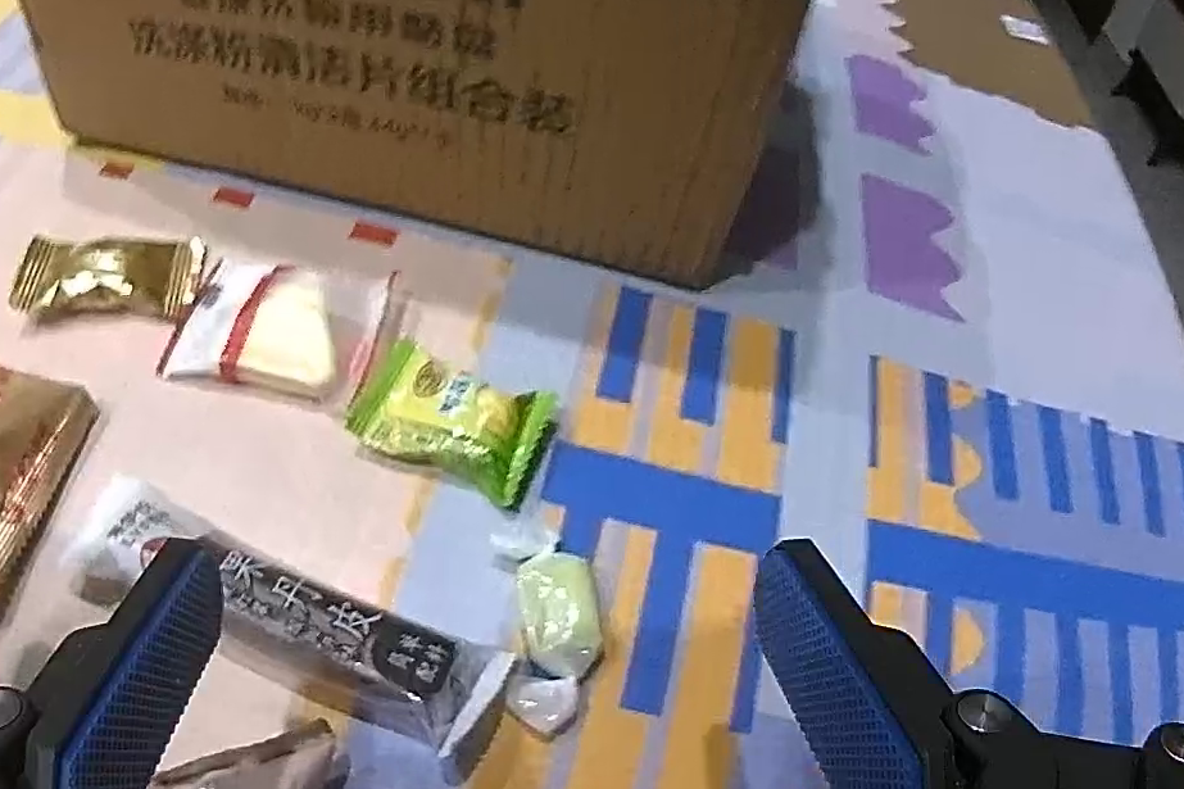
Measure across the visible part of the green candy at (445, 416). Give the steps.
True size ≈ 4.8 cm
Edge pixels: (365, 381), (541, 458)
Size in the image = sqrt((541 - 365)^2 + (458 - 381)^2) = 192 px
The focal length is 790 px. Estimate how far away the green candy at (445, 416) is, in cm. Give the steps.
Distance = focal length * true size / size in the image = 790 * 4.8 / 192 = 19.8 cm
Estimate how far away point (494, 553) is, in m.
0.18
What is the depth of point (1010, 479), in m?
0.20
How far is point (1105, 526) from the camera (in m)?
0.18
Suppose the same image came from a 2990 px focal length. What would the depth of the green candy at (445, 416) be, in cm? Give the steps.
Distance = focal length * true size / size in the image = 2990 * 4.8 / 192 = 74.8 cm
